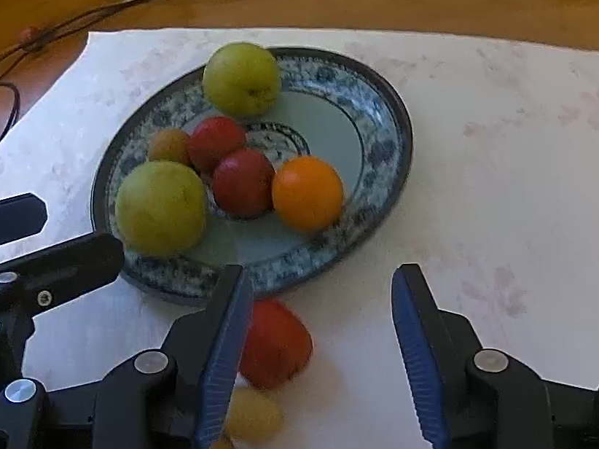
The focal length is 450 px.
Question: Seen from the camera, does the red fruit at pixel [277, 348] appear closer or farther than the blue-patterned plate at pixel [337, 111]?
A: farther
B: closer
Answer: B

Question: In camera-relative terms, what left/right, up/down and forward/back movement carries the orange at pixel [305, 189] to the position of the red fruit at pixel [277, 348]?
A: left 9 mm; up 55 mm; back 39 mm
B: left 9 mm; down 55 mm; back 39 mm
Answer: B

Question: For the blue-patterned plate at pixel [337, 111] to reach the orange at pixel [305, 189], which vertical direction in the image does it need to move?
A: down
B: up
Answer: A

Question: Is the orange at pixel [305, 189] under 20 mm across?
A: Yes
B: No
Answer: B

